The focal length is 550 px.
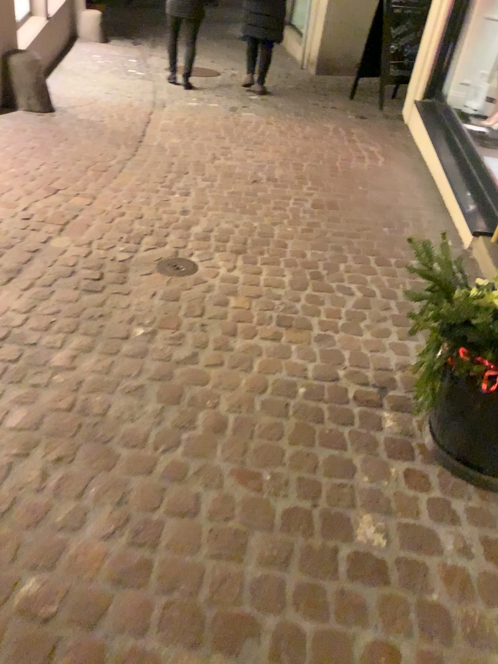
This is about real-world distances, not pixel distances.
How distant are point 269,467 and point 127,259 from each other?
1445mm

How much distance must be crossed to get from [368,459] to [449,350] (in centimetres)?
42

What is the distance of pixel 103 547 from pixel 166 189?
264 cm

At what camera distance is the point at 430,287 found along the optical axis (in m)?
1.59

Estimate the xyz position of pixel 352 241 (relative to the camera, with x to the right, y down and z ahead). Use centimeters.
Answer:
(60, -48, 312)

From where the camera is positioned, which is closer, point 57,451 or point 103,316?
point 57,451

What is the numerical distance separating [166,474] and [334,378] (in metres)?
0.76

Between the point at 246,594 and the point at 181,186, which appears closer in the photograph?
the point at 246,594

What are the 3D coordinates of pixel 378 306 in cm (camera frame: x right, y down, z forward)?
(60, -9, 252)

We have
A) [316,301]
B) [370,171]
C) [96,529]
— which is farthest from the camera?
[370,171]

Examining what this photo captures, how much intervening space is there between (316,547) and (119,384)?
86 cm

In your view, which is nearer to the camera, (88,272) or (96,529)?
(96,529)

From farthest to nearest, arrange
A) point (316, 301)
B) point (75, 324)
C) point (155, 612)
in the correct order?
point (316, 301) → point (75, 324) → point (155, 612)

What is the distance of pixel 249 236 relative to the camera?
305 cm

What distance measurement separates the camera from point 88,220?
3002mm

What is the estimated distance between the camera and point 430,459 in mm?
1724

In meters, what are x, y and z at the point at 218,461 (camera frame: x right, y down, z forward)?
(-0.09, 0.40, 1.62)

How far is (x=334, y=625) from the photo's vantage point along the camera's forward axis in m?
1.24

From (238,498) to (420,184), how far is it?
10.9 ft

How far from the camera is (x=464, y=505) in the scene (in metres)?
1.58

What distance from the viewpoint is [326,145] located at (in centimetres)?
484

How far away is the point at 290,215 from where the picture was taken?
11.0 feet

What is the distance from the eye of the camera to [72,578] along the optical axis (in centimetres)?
126
